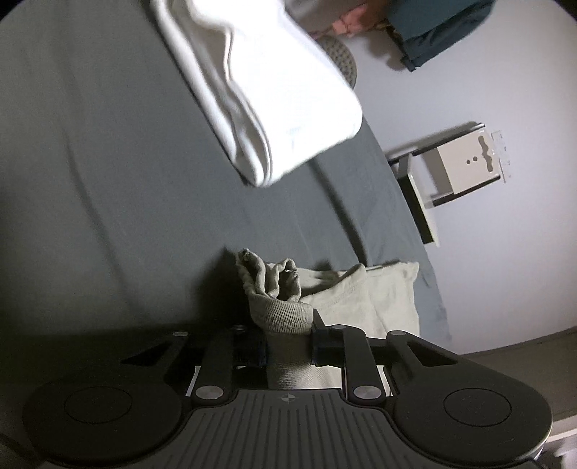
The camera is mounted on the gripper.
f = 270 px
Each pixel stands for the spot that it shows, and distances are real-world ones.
Distance from the point at x=411, y=131 to the point at x=86, y=307? Roughly is fine.
~164 centimeters.
what is distance of the point at x=473, y=262 to the camera
Roughly is fine.
~158 centimeters.
Which is more close to camera, the point at x=133, y=430 or the point at x=86, y=307?
The point at x=133, y=430.
Work out how far the point at x=473, y=262 is from the point at x=355, y=202. Roughly is fine.
~180 centimeters.
